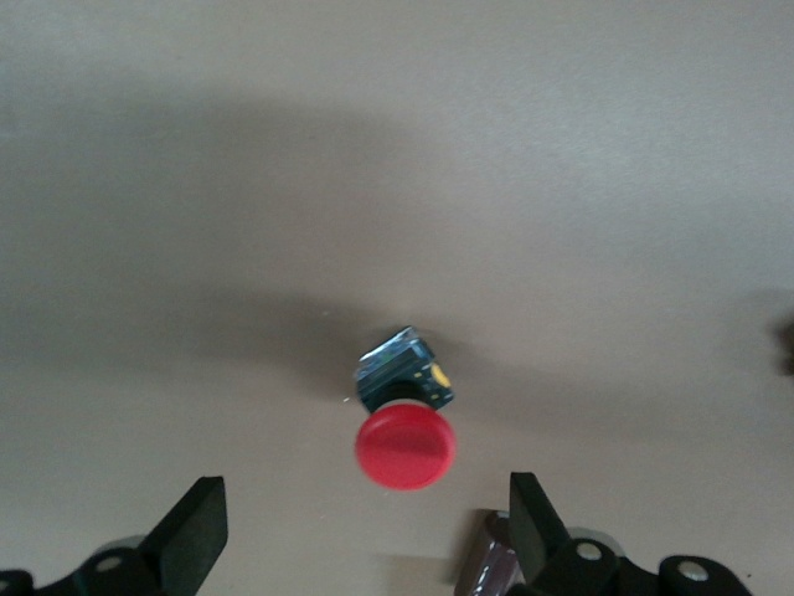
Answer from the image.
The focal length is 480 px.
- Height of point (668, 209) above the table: 0.0 inches
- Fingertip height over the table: 3.7 inches
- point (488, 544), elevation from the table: 0.6 inches
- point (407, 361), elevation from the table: 1.2 inches
